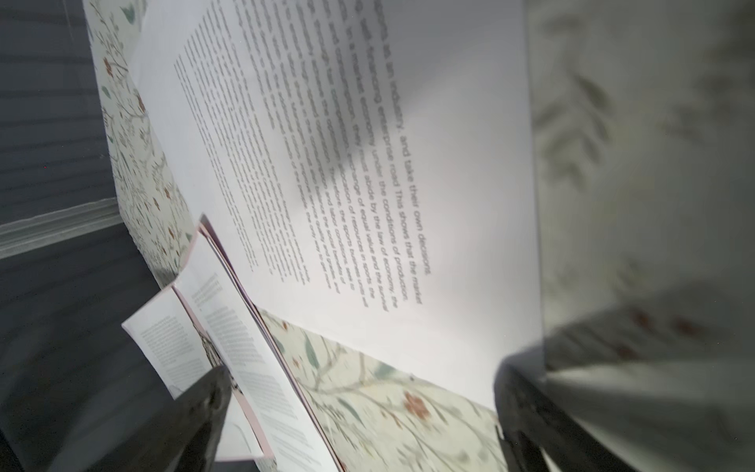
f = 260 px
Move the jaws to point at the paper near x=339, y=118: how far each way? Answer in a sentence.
The planar move that aligns the end effector with the paper near x=339, y=118 is 0.3 inches left and 3.1 inches up.
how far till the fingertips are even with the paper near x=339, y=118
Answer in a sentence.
Only counting the approach direction, the paper near x=339, y=118 is forward of the fingertip plane by 1.9 inches.
